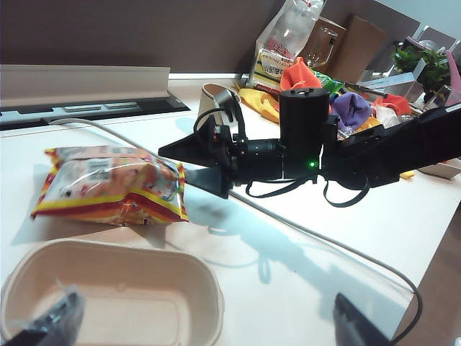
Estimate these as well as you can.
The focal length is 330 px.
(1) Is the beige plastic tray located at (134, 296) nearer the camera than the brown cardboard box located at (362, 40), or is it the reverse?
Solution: The beige plastic tray.
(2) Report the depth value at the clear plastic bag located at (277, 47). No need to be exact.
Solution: Approximately 91 cm.
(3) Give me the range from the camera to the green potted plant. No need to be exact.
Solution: Approximately 135 cm.
